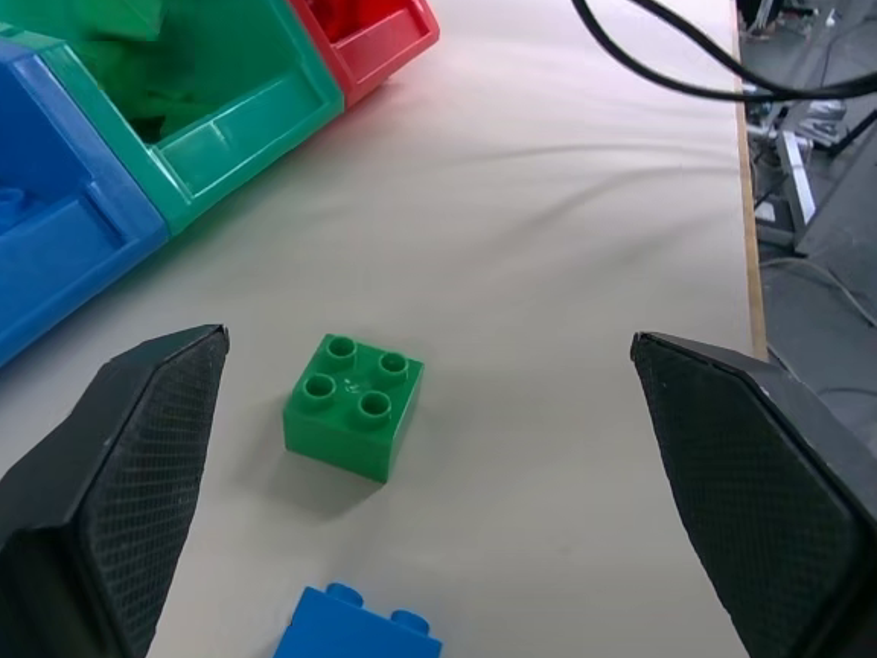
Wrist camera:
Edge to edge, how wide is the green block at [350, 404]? 1.2 in
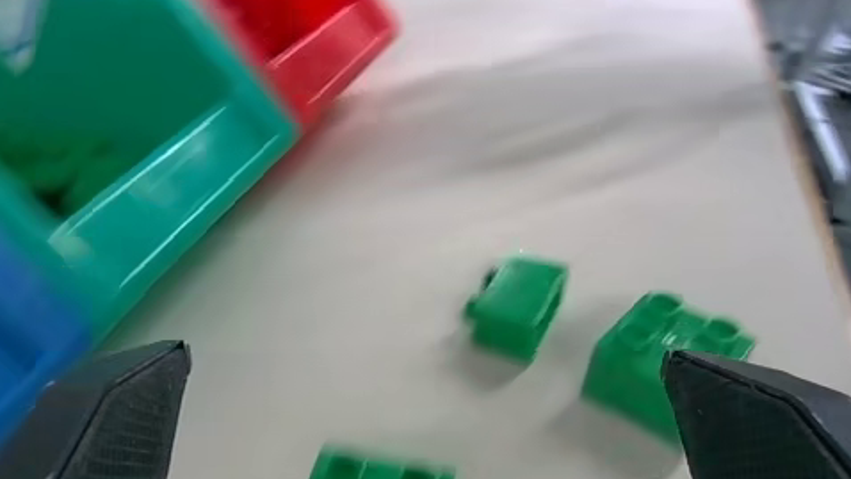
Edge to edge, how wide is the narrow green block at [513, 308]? 0.9 in
